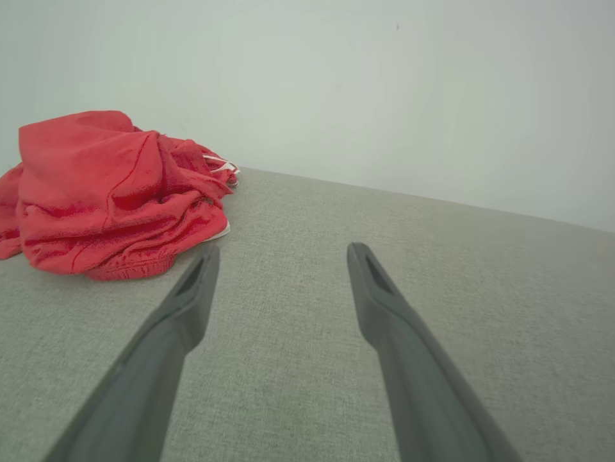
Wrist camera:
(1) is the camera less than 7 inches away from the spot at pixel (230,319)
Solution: no
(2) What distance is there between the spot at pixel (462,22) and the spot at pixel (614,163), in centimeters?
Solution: It comes to 42.2 centimeters.
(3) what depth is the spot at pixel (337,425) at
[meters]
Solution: Depth: 0.187 meters.
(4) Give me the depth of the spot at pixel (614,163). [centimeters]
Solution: Maybe 65.2 centimeters.
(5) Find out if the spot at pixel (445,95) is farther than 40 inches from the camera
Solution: no
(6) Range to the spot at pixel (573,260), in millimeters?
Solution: It's roughly 386 millimeters from the lens.
